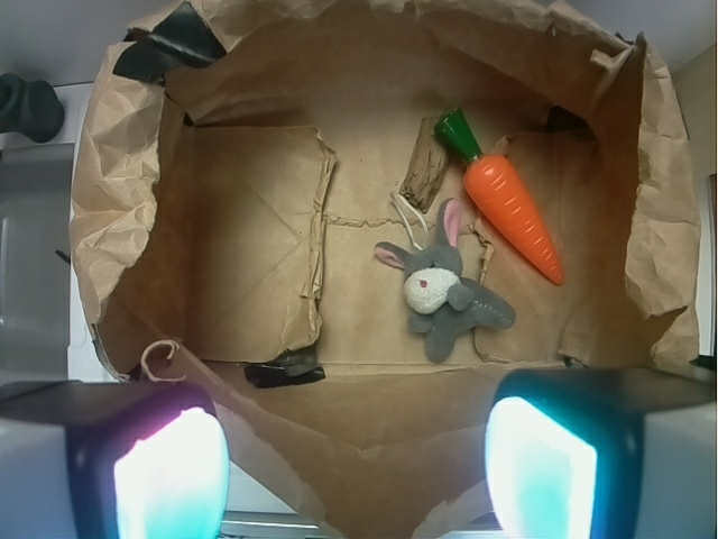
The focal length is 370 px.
Prompt: Distance of the point at 534,335 from the lens, in cm? Round it. Digits only.
Response: 23

Prompt: What distance is the point at 569,272 from the camera at, in cm? Round it. Digits only.
Response: 23

Prompt: From the camera, how far is the point at 479,371, in cm? Round it. Digits only.
Response: 23

Prompt: Would the point at 251,501 be farther from the viewpoint than the point at 152,25? (Y/N)
Response: Y.

Prompt: Taking depth into account, what's the distance between the point at 479,371 and the point at 152,25, in cm? Round it. Digits only.
Response: 24

Prompt: Depth of the point at 691,129 from the viewer, in cm? Round it. Digits only.
Response: 21

Prompt: Where along the depth axis is the point at 269,220, counting from the camera, in cm? Round it. Digits only.
Response: 24

Prompt: Next, the distance between the point at 251,501 and the point at 569,272. I need it in cm. Round it. Digits only.
Response: 25

